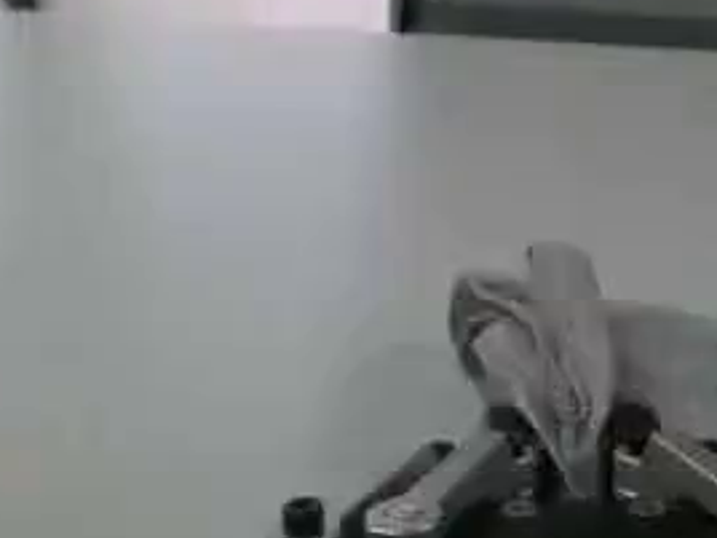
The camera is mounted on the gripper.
* **3D dist the surface at (196, 196) to the surface at (378, 46):** 9.1 in
* **which nearer the surface at (365, 28) vs the surface at (378, 46):** the surface at (378, 46)
* **the surface at (204, 4) distance from the surface at (365, 28):** 12.0 in
* **camera depth of the surface at (196, 196):** 14.2 in
* **the surface at (300, 279) distance from lens:** 12.0 in
* **the surface at (204, 4) vs the surface at (461, 188) depth delta:** 53.1 in
* **distance between the surface at (68, 234) and the surface at (461, 188):** 5.9 in
